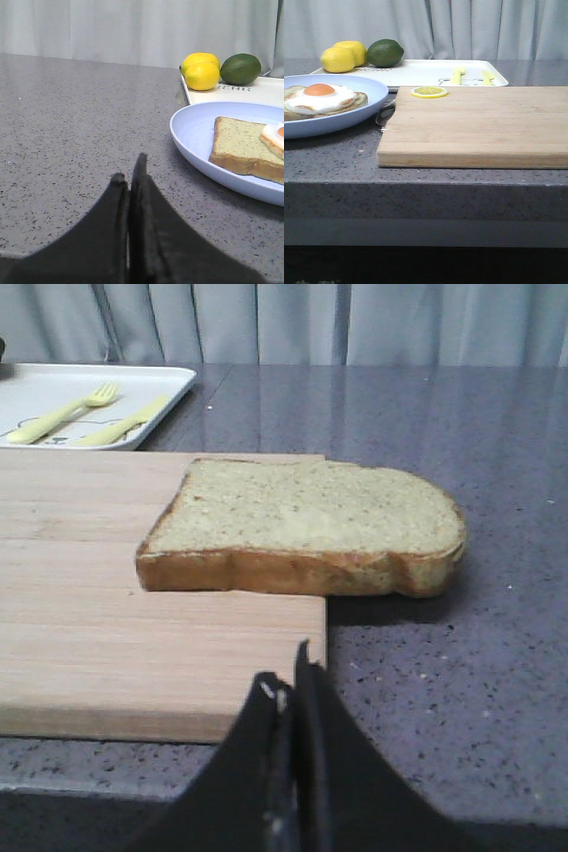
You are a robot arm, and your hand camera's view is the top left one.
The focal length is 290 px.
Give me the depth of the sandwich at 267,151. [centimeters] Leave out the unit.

30.0

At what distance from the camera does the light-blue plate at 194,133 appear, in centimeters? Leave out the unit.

36.8

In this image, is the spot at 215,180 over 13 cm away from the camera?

Yes

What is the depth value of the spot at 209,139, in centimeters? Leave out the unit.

36.3

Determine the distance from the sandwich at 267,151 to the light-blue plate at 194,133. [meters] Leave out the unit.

0.093

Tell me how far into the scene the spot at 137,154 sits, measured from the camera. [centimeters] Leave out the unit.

32.6

